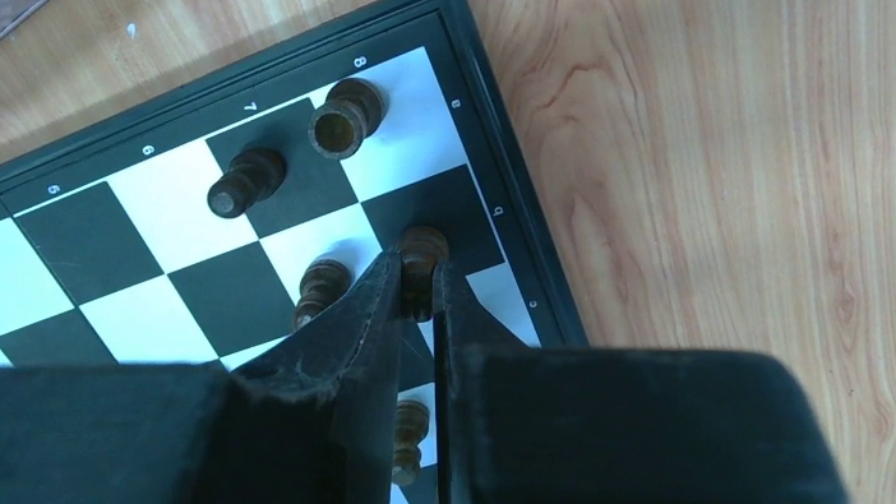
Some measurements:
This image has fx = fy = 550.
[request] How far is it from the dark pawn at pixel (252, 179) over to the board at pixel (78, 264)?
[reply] I get 7.8 centimeters.
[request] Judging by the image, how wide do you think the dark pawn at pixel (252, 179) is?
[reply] Approximately 1.3 centimeters.
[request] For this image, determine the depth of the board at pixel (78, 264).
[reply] About 17.9 centimeters.
